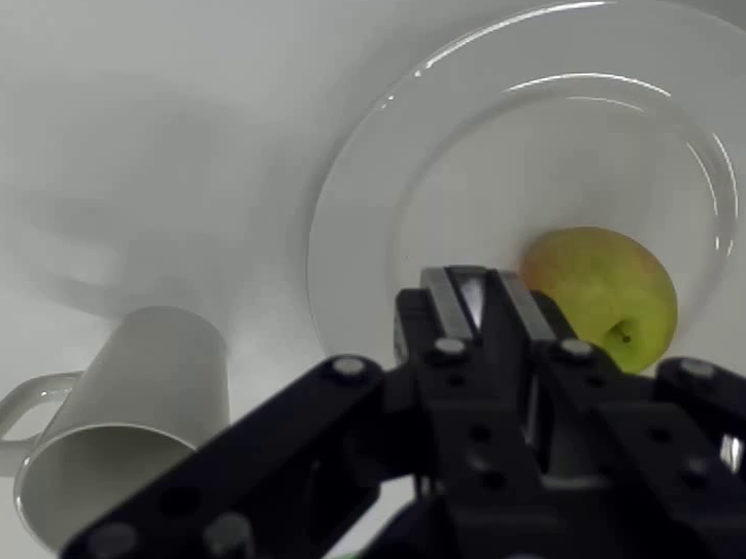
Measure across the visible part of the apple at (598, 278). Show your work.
True span ~ 7.1 cm
Endpoints: (550, 231), (668, 347)
Span in the image = sqrt((668 - 550)**2 + (347 - 231)**2) = 165 px
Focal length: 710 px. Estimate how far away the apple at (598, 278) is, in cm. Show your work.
Depth = focal length * true span / span in the image = 710 * 7.1 / 165 = 30.6 cm
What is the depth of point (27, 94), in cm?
32.3
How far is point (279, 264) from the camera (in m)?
0.365
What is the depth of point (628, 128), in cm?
33.4
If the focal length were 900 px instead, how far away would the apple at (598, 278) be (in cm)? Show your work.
Depth = focal length * true span / span in the image = 900 * 7.1 / 165 = 38.7 cm
